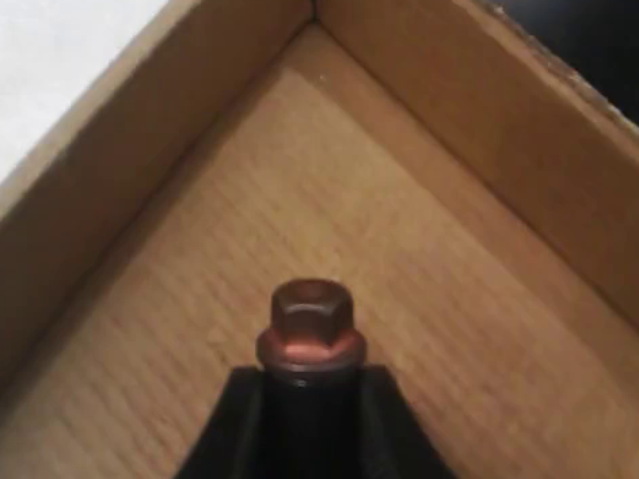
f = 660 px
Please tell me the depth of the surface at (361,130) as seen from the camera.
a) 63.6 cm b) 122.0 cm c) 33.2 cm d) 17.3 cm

d

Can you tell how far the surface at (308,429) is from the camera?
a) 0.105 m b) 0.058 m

a

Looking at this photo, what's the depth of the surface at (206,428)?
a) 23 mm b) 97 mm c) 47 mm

b

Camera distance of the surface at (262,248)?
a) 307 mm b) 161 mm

b

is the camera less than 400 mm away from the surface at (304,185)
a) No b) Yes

b

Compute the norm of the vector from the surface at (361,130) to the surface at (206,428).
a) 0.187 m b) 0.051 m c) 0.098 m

c

